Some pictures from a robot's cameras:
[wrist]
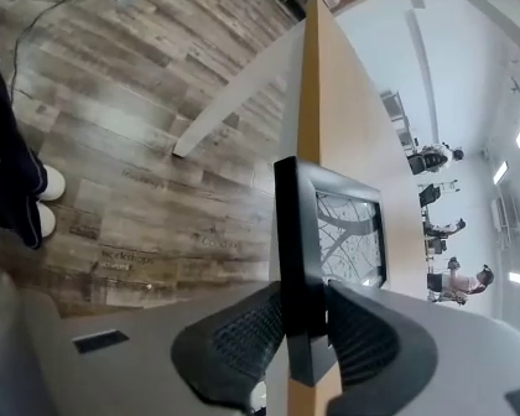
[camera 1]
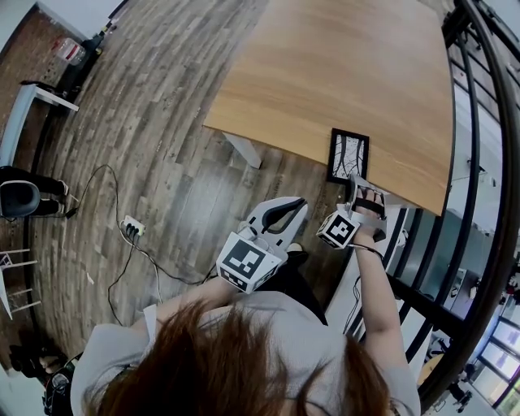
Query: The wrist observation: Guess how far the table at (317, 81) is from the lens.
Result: Around 6.7 in.
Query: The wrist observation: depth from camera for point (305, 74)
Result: 7.2 in or so.
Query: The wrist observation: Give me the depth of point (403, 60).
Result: 84.7 in or so.
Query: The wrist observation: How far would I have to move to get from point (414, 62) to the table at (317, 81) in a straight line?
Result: I get 161.7 in.
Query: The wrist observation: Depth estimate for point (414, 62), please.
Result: It's 81.3 in away.
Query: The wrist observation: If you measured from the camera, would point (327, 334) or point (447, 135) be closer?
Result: Pretty sure it's point (327, 334).
